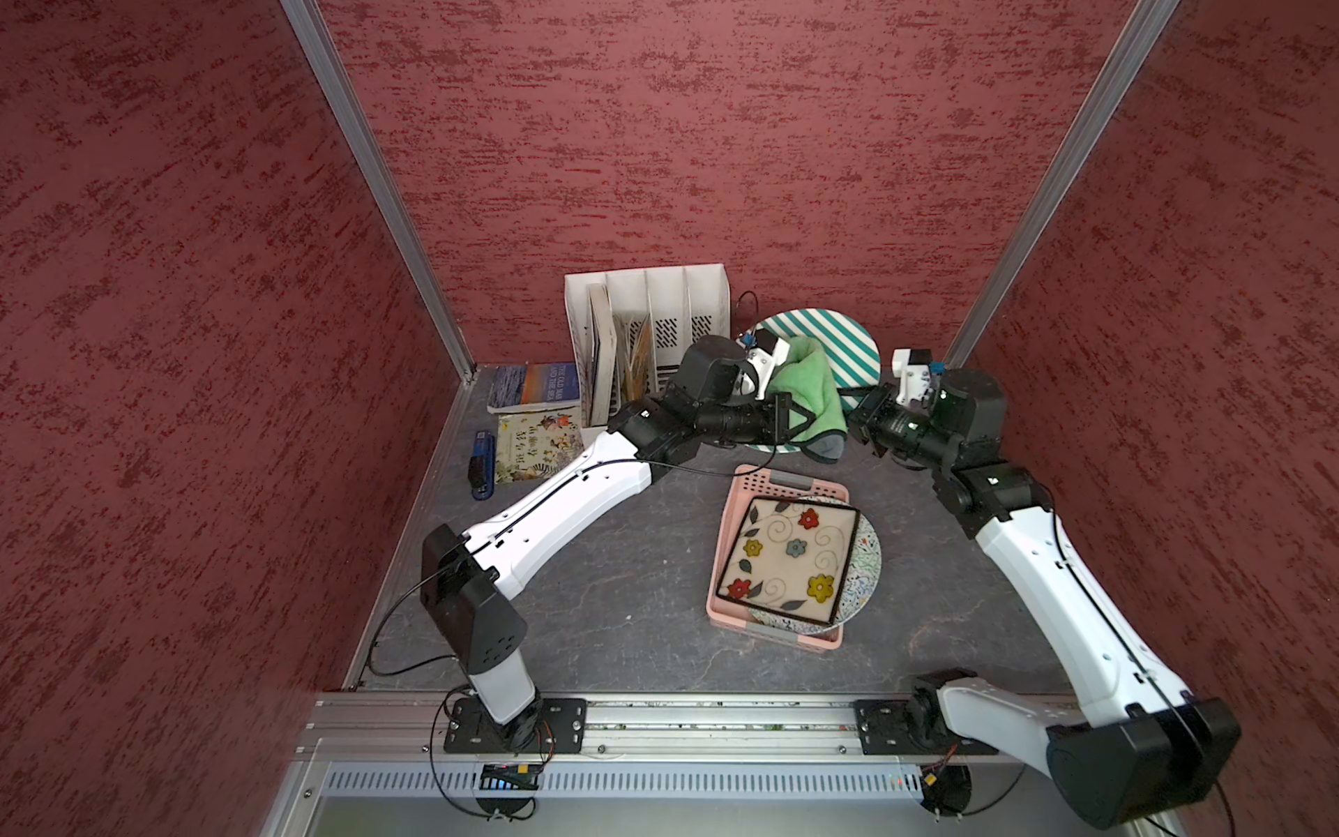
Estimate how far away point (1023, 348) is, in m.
1.009
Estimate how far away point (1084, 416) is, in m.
0.854
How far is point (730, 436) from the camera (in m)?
0.604
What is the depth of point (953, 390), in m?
0.538
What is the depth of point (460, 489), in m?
1.018
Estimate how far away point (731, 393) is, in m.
0.583
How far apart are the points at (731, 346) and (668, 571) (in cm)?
50.2
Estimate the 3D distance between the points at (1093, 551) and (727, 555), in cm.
60.3
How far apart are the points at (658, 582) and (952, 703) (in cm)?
47.1
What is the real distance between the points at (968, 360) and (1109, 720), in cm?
94.6
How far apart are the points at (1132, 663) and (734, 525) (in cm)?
61.7
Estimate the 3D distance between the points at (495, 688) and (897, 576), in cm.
69.0
